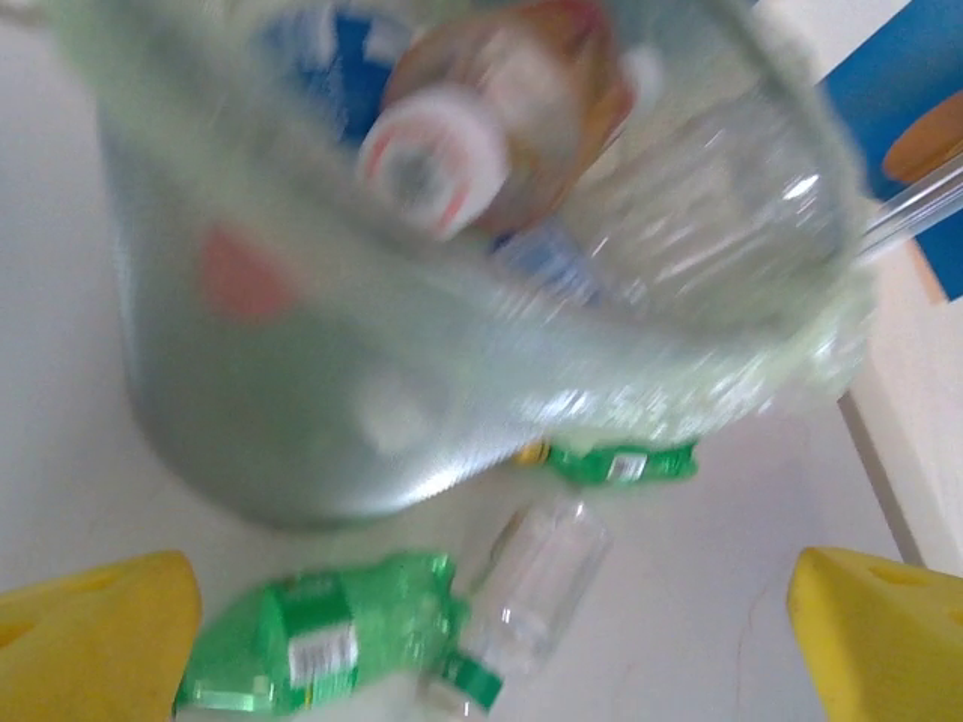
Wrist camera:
If this scene were split into depth-ordered layers for compositing, would the layer for the blue label at column 339, row 51 sit below the layer for the green bottle at column 316, row 635?
A. no
B. yes
Answer:
A
Should the camera pan left to bring the green bottle at column 316, row 635 to the centre of the shot?
A. no
B. yes
Answer:
B
Which of the green bottle at column 316, row 635 or the blue label at column 339, row 51 could the wrist camera touch with a longer straight move?
A. the green bottle
B. the blue label
Answer:
A
Would panning the wrist camera slightly left bring the green bottle at column 316, row 635 nearer the image centre?
A. no
B. yes
Answer:
B
